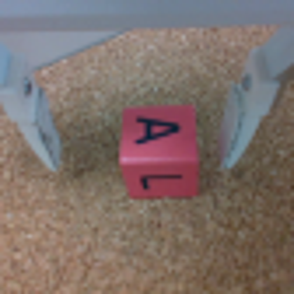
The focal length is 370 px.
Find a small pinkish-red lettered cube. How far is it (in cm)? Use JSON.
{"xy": [162, 152], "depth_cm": 16.7}
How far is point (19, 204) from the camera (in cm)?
19.7
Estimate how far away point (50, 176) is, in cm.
20.6
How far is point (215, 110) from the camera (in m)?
0.227
